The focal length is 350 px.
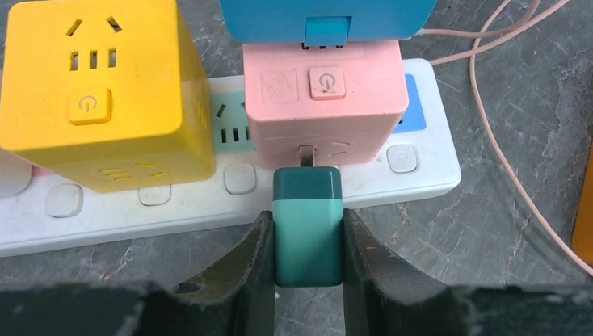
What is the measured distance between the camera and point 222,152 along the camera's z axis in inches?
7.33

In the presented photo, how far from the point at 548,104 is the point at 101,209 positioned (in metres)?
0.276

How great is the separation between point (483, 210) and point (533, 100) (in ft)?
0.287

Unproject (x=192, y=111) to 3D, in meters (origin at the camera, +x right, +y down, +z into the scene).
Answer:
(-0.043, -0.023, 0.149)

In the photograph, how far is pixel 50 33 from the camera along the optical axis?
13.7cm

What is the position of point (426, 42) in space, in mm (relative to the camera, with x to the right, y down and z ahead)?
(89, -86, 236)

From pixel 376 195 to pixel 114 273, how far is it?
146mm

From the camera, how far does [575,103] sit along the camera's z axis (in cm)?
22.3

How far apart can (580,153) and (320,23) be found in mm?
206

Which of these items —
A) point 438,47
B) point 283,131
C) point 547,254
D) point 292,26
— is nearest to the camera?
point 292,26

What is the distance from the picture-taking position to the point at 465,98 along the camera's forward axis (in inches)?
8.80

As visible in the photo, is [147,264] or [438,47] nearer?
[147,264]

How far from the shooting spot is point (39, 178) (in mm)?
183

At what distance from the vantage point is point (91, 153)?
0.134 meters

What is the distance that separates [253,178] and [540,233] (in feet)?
0.562

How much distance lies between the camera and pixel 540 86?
227mm

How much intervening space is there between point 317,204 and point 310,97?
0.126 ft

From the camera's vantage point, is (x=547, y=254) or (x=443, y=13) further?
(x=443, y=13)

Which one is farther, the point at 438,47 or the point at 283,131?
the point at 438,47

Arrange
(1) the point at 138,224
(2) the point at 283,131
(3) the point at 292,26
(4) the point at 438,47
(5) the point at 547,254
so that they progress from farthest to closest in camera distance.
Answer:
(4) the point at 438,47 > (5) the point at 547,254 > (1) the point at 138,224 > (2) the point at 283,131 > (3) the point at 292,26

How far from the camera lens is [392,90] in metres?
0.124

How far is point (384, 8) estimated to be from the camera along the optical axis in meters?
0.105

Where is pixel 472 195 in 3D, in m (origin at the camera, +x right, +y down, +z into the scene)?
(0.106, 0.017, 0.204)
